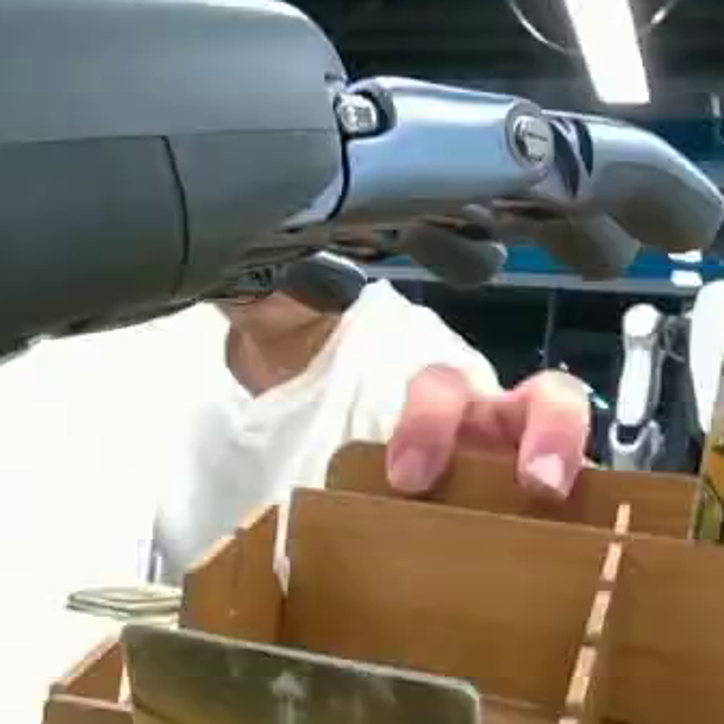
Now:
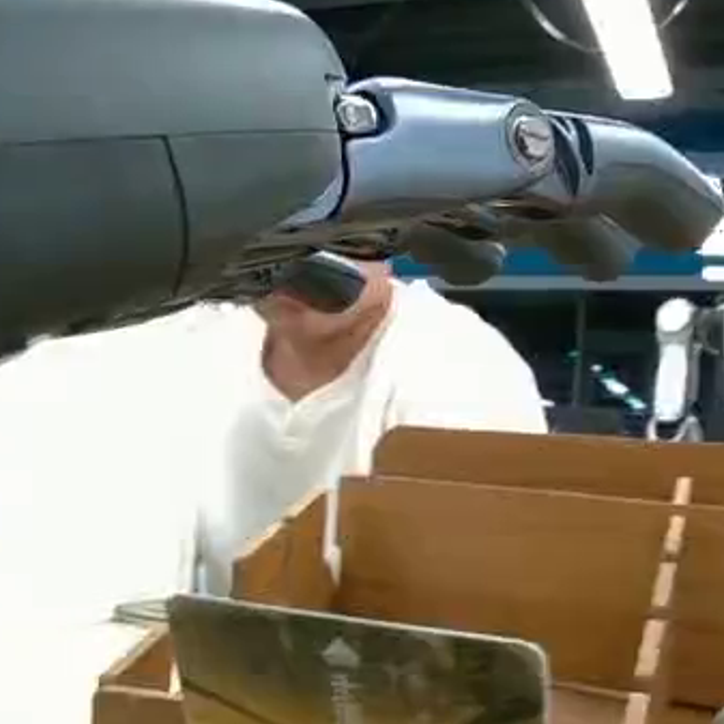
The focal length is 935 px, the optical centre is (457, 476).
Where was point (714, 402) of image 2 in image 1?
[676, 407]
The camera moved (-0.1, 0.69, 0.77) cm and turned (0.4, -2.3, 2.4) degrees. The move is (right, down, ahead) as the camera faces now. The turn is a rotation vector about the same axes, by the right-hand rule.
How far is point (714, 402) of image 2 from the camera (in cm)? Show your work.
In image 1: (676, 407)
Lens distortion: small
With the camera's turn undone = (676, 407) rotated by (-0.4, 2.3, -2.4) degrees = (713, 403)
Parallax in x = 713 − 714 = -1 px, too small to triangulate
Estimated depth ≈ 221.5 cm
